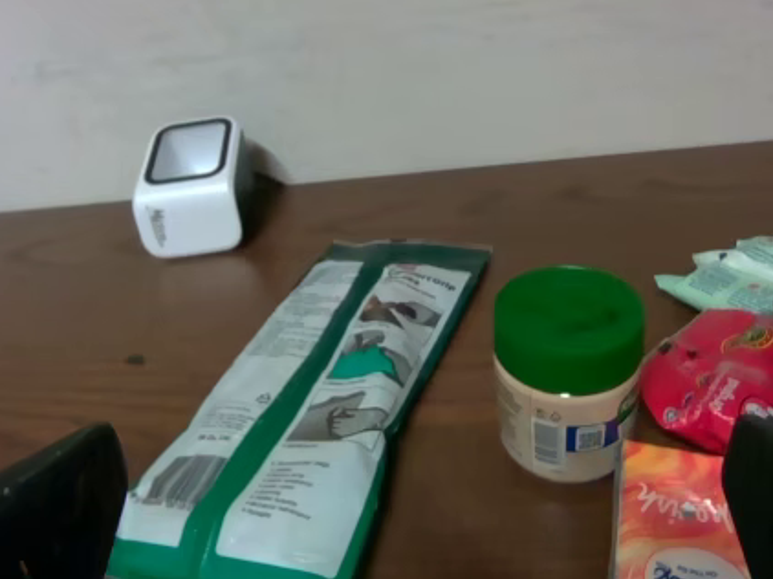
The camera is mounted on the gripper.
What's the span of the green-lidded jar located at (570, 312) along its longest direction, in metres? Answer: 0.099 metres
